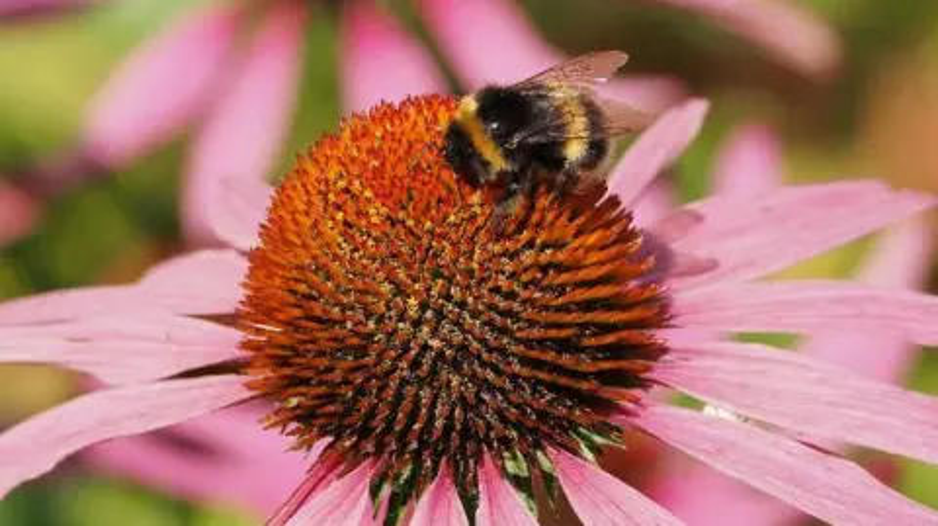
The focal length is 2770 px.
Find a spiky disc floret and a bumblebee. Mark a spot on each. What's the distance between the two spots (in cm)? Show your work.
Spiky disc floret: at (442, 311), depth: about 22.8 cm
Bumblebee: at (540, 128), depth: about 23.1 cm
Offset in the image plane: about 1.7 cm
Depth offset = 23.1 - 22.8 = 0.3 cm
Straight-line distance = sqrt(offset in the image plane^2 + depth offset^2) = sqrt(1.7^2 + 0.3^2) = 1.7 cm
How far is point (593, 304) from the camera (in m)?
0.231
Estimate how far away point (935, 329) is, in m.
0.230
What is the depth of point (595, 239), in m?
0.231
